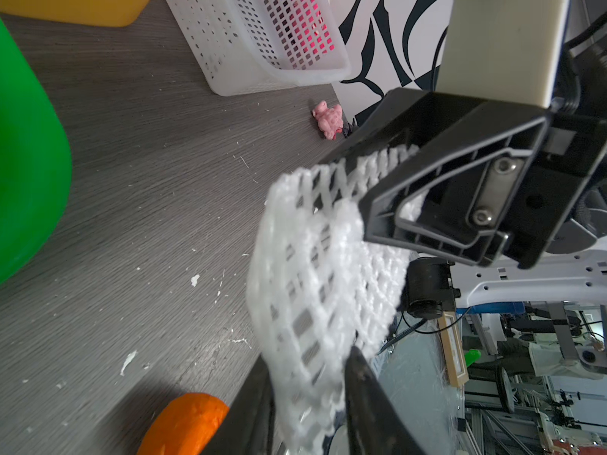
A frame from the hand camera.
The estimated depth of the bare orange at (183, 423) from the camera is 17.2 cm.
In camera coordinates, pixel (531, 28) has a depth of 9.6 cm.
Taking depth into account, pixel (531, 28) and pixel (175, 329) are 28.5 cm apart.
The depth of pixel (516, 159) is 10.1 cm.
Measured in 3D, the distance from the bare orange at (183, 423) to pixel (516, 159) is 23.1 cm.
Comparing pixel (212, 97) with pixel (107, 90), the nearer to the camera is pixel (107, 90).
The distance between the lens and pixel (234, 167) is 31.5 cm.
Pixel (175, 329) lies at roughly 22.5 cm from the camera.
